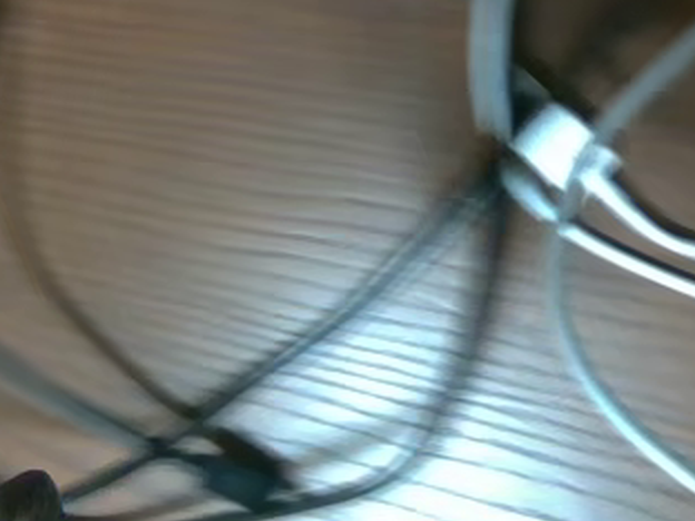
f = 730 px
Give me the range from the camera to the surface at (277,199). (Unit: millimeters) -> 181 mm
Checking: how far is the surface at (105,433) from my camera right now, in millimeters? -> 213 mm
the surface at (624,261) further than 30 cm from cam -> Nope
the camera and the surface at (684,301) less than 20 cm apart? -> Yep
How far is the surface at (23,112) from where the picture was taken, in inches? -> 8.0 in
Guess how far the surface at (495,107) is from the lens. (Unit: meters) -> 0.159 m
